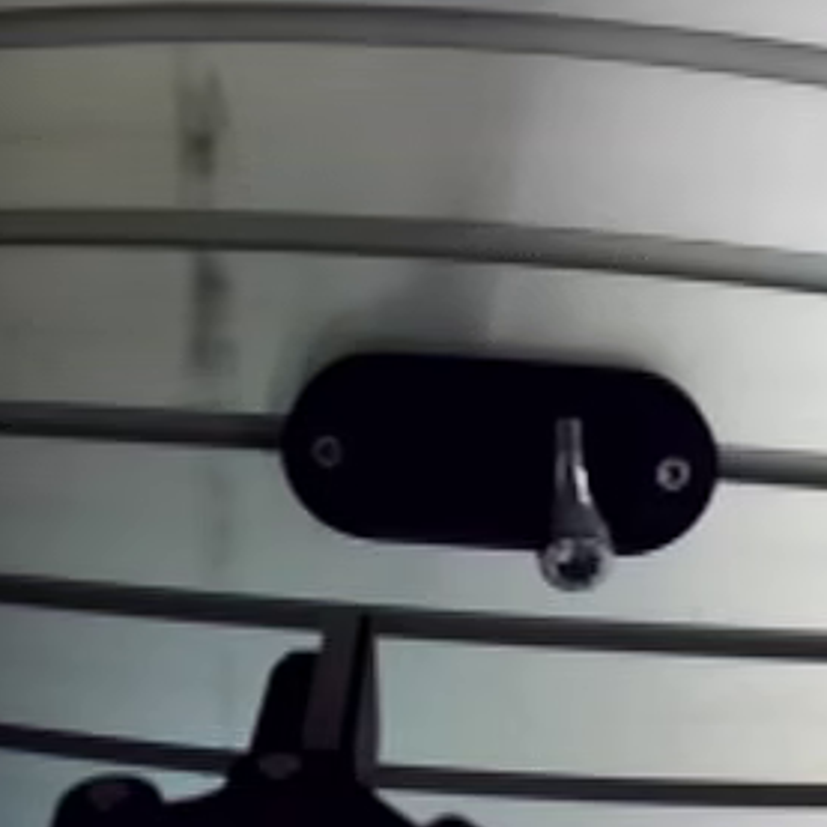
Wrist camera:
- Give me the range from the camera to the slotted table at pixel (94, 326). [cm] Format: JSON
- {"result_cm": 27.3}
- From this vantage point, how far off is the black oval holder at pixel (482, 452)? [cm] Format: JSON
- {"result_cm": 26.7}
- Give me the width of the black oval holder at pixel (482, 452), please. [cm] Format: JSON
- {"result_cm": 4.4}
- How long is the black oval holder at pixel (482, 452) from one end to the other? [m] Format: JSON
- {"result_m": 0.104}
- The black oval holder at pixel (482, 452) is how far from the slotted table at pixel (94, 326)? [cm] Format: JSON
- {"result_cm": 10.1}
